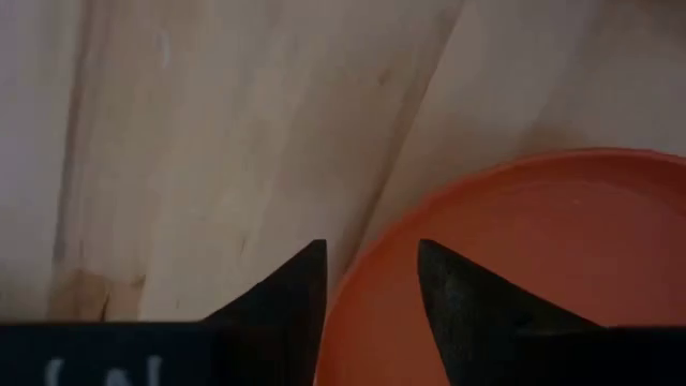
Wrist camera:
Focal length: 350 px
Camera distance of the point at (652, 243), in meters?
Maybe 0.143 m.
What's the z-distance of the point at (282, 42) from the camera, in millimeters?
Its depth is about 131 mm.
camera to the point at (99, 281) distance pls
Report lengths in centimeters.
It's 16.3 cm away.
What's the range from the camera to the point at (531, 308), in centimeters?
Maybe 6.3 cm.
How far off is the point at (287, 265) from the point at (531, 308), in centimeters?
Roughly 5.3 cm.
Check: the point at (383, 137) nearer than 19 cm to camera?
yep
